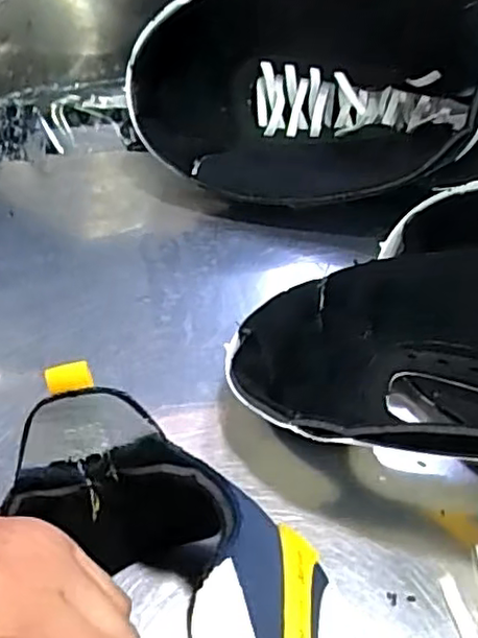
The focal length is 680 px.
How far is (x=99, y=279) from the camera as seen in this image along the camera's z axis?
418mm

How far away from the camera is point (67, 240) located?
0.443m

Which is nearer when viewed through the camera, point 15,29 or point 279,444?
point 279,444

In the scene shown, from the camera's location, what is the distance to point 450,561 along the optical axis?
12.20 inches

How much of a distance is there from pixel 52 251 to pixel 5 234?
3.4 centimetres

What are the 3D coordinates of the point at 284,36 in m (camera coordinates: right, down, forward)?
(0.030, -0.189, 0.452)

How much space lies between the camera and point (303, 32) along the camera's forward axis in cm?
45.3

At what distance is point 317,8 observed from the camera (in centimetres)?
44.2

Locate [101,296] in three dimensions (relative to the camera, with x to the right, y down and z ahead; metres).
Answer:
(-0.082, -0.014, 0.407)

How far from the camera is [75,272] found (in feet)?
1.389

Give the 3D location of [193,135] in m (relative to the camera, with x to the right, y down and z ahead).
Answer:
(-0.031, -0.125, 0.461)

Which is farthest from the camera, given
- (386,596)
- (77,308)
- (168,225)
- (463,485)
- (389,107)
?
(389,107)

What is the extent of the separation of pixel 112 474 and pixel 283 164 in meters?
0.263

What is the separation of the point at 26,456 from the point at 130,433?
0.130 feet

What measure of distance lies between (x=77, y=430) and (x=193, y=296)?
0.168 metres

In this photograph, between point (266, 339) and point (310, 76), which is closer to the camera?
point (266, 339)

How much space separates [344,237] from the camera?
45.4cm

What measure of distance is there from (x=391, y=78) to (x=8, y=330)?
1.044 feet

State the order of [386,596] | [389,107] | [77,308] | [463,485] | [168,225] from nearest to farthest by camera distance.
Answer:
[386,596], [463,485], [77,308], [168,225], [389,107]

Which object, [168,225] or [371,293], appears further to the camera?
[168,225]

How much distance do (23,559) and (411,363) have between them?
0.230 m

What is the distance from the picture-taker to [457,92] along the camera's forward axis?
0.506 m

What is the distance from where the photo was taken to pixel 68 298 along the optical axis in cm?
40.6
